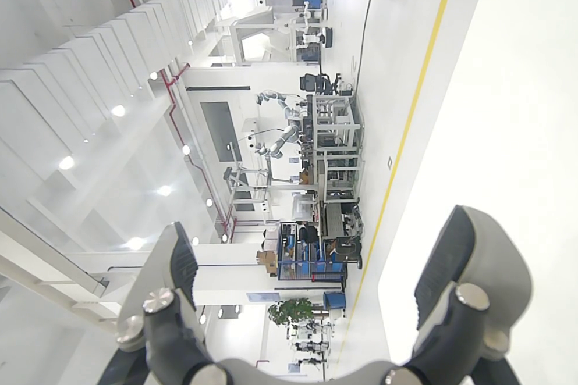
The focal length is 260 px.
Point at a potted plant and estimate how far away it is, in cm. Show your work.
Position in the image: (298, 309)
Opposite edges: (268, 315), (311, 307)
Size in the image = √((311 - 268)² + (315 - 307)²) = 44 px
Physical size ≈ 109.1 cm
Distance from the camera = focal length × physical size / size in the image = 260 × 109.1 / 44 = 644.7 cm
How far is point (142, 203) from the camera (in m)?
5.59
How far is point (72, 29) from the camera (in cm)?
377.4
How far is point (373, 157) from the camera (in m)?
3.63
